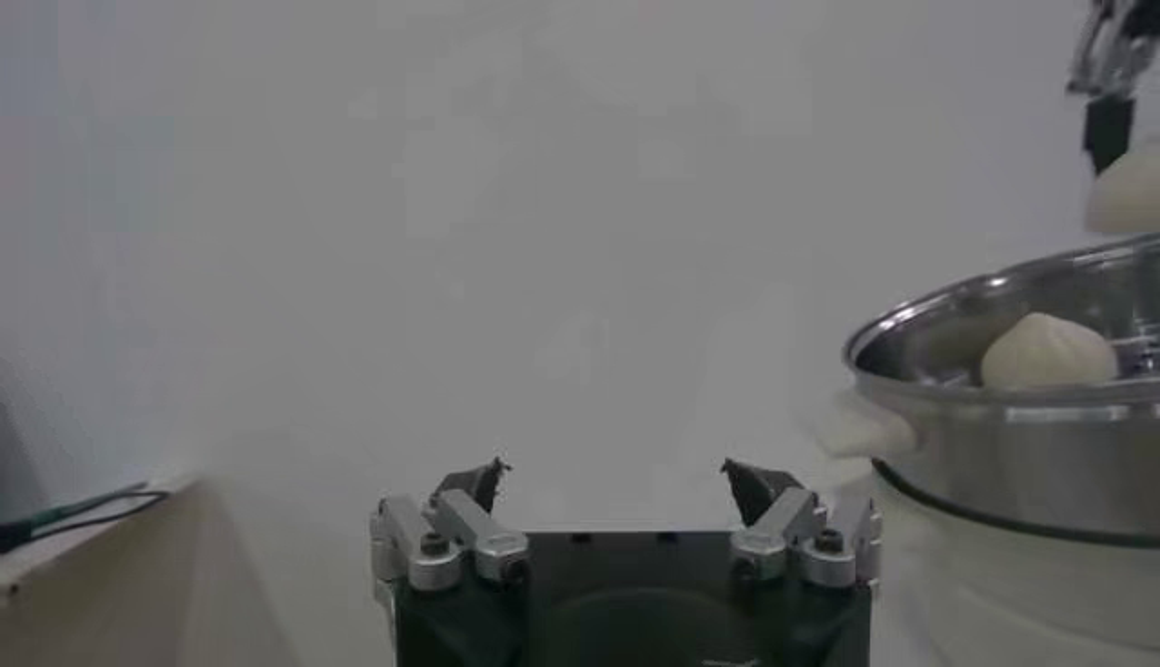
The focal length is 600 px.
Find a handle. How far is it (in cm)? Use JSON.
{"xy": [856, 430], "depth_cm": 33.2}
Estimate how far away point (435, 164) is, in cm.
61.9
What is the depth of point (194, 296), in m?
0.634
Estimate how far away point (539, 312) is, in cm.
64.8
